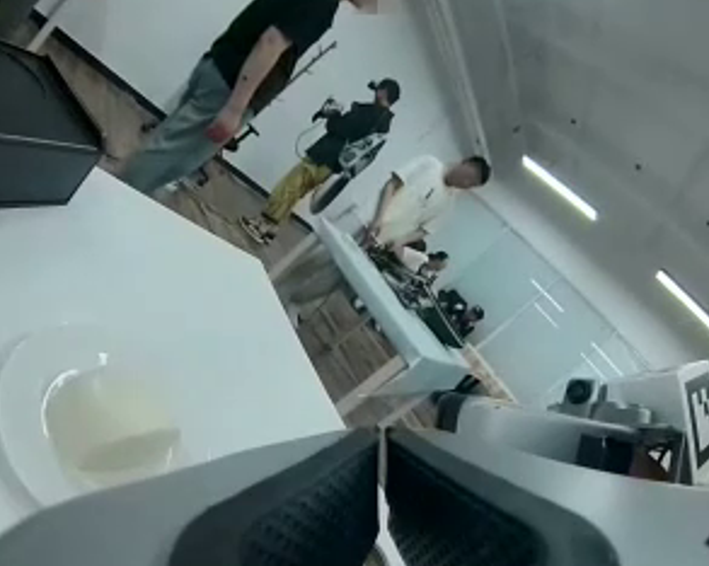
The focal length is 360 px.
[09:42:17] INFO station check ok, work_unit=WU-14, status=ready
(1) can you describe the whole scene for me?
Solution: it's a tilted view of a bright indoor workspace with white walls, a wood-look floor and strip lights on the ceiling. several people are standing or sitting around, one of them by a table covered in gear. up close there's a white surface with a round, pale dish-like item on it, and a pair of dark textured gripper fingers at the bottom.
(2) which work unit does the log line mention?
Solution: the log line mentions work unit WU-14.
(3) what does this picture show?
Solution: a gripper's-eye view over a white tabletop, with people and equipment in a bright room behind it.
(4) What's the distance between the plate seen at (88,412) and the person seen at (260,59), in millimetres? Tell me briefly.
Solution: Somewhere around 1206 mm.
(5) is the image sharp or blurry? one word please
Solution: blurry
